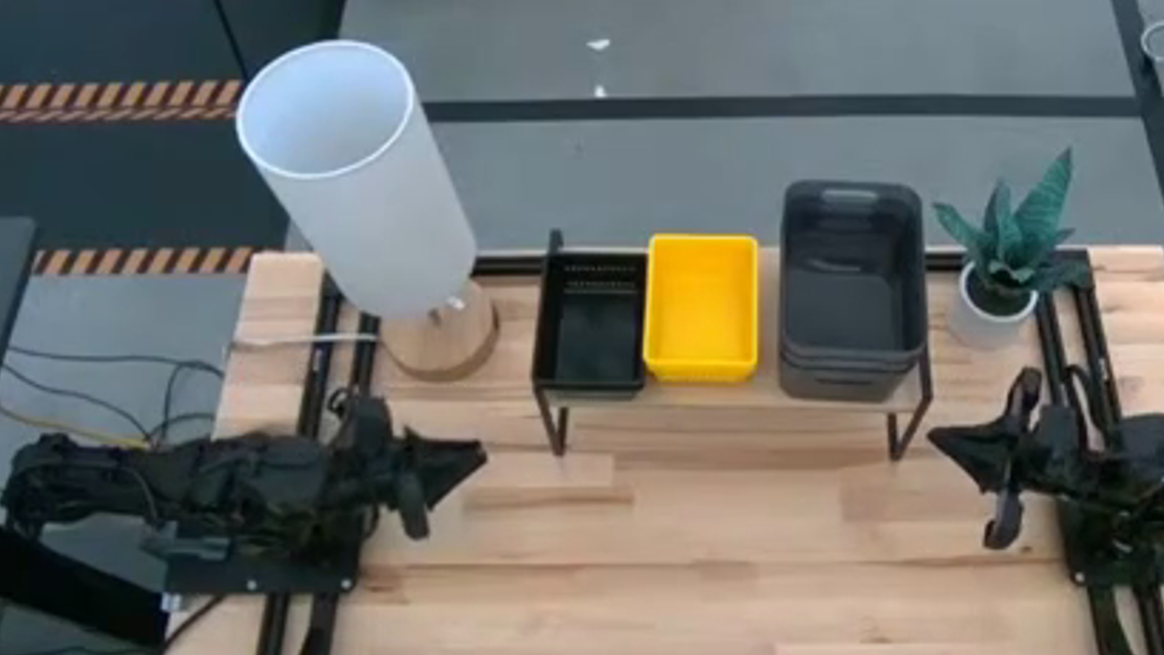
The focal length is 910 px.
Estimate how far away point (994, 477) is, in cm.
86.2
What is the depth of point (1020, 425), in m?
0.881
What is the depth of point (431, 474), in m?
0.899
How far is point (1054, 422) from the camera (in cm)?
81.7
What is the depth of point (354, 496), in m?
0.869
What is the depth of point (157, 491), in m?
0.834
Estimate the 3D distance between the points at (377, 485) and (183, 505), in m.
0.168
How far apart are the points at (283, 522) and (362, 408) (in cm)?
13.0
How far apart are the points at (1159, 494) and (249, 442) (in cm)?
86.4
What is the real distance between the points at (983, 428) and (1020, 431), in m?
0.034
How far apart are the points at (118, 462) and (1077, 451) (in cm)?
90.8
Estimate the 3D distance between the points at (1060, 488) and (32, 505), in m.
1.003
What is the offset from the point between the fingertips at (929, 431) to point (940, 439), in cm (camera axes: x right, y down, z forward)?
0.9, 0.8, -1.0
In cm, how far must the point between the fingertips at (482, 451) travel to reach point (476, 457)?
2.1
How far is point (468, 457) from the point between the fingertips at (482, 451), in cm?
2.8
